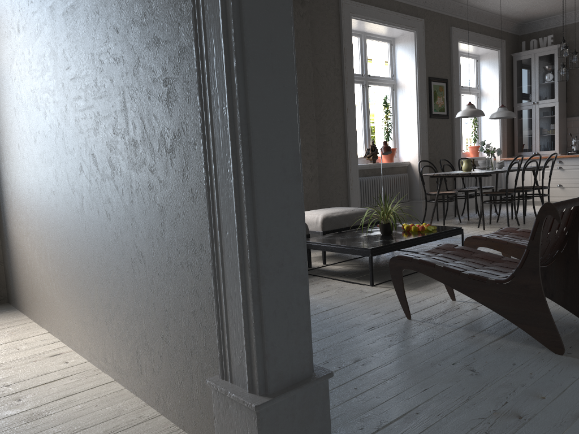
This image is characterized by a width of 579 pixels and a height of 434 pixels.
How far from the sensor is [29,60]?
2.76 meters

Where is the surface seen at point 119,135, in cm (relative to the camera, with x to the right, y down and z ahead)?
(-76, -32, 198)

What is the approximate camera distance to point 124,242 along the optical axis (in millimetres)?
2057

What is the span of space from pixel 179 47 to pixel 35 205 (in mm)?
1961

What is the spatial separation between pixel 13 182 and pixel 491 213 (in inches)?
219

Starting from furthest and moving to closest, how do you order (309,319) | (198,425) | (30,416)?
(30,416) → (198,425) → (309,319)

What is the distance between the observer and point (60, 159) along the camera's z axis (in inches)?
100

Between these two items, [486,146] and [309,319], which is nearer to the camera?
[309,319]

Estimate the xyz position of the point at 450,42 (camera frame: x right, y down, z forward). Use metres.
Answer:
(2.20, -2.76, 7.93)

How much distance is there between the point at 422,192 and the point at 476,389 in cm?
569

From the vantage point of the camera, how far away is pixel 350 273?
4.30 metres

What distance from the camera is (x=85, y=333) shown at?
2578mm

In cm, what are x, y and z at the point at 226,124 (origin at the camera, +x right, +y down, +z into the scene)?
(-23, -26, 137)

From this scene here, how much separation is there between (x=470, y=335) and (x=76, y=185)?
2141mm

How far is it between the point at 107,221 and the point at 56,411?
0.80m

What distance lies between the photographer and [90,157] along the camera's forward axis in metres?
2.24

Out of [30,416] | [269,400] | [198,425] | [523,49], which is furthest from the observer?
[523,49]

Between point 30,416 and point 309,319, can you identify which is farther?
point 30,416

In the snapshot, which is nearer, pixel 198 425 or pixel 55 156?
pixel 198 425

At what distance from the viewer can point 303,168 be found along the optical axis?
18.6 feet

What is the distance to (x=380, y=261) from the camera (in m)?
4.73

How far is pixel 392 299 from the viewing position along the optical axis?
11.2 ft

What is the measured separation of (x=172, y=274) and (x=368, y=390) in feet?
3.13
